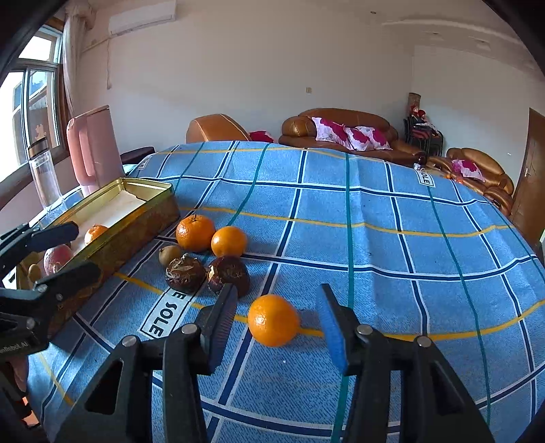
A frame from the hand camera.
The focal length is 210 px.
Camera distance of the lone orange located at (273, 320)? (in centimetres) Leave out the unit. 13.3
Camera distance of the blue checked cloth located at (374, 238)? (in centimetres) Leave out the unit. 23.9
Camera distance of the spot at pixel (190, 76)? (in centimetres) Leave out the unit. 171.6
